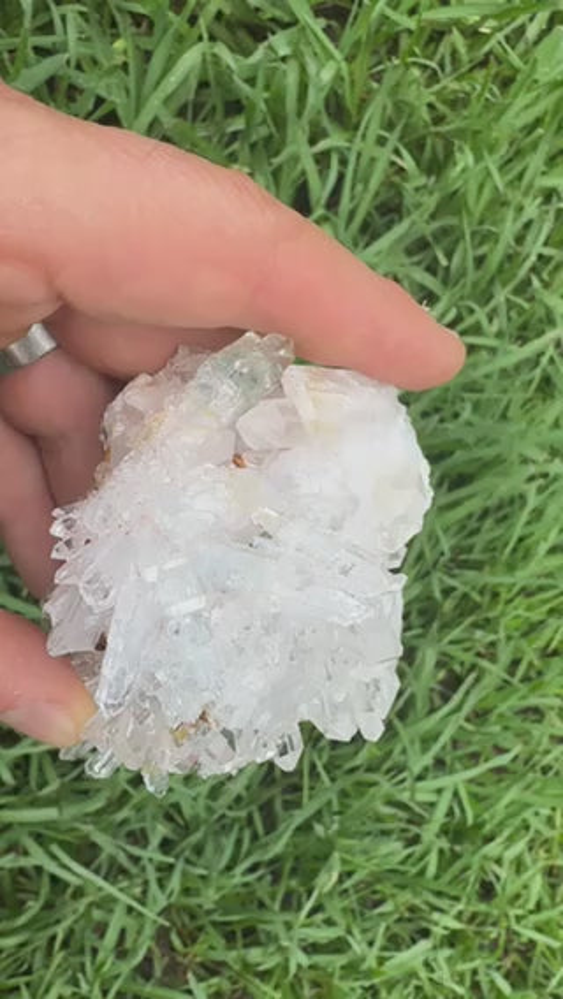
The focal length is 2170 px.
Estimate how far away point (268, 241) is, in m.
0.403
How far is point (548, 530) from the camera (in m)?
0.493
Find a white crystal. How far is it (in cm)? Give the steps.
Position in the image: (240, 561)
Endpoints: (155, 790), (310, 368)
Apparent size = sqrt((310 - 155)**2 + (790 - 368)**2) = 450 px
Real size ~ 8.0 cm
Depth = focal length * real size / apparent size = 2170 * 8.0 / 450 = 38.6 cm
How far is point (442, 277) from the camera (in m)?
0.488
